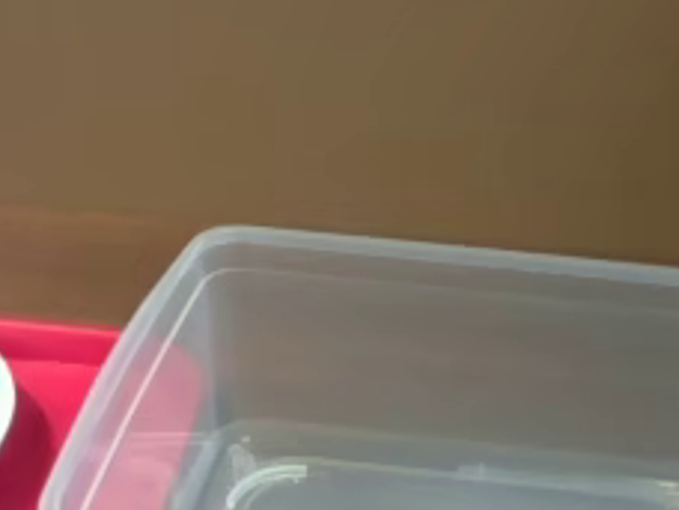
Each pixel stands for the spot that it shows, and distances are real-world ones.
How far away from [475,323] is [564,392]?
0.05 metres

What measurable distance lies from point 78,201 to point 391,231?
0.21m

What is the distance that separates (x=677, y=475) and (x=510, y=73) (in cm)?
27.7

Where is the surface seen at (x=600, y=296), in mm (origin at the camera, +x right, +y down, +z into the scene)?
(96, 15, 354)

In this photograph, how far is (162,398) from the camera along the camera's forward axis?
30.5 cm

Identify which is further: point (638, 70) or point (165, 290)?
point (638, 70)

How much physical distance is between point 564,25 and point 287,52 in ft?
0.54

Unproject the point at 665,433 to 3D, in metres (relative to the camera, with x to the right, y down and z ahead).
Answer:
(0.130, 0.071, 0.380)

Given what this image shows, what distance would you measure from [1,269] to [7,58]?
13.9 cm

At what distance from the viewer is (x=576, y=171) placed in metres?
0.60

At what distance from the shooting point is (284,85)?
59.4 cm

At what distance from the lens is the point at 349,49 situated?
58.1cm

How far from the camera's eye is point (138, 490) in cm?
28.8

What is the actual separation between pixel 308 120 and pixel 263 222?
0.250 ft

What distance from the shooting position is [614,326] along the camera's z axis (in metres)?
0.36

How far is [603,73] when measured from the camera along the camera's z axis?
574mm

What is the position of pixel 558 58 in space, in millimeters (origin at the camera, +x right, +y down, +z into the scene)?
(131, -117, 572)

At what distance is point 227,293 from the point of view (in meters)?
0.36

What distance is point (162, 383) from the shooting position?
0.30 metres
